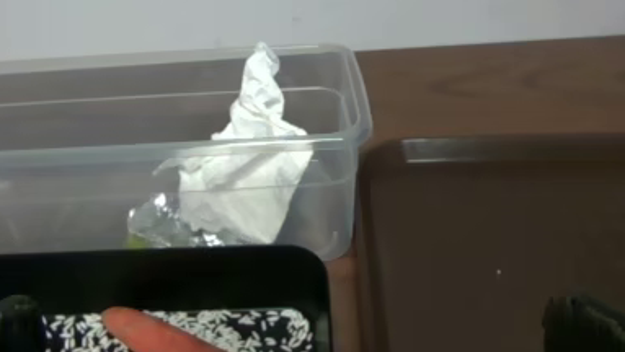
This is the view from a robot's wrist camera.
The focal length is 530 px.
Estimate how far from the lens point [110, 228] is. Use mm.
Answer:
313 mm or so.
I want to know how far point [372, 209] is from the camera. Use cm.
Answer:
38.1 cm or so.
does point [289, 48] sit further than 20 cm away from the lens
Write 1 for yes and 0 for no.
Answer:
1
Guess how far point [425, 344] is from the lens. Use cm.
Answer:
About 29.1 cm from the camera.
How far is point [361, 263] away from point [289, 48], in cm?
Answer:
That's roughly 16.1 cm.
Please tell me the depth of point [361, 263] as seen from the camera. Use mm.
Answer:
Maybe 328 mm.
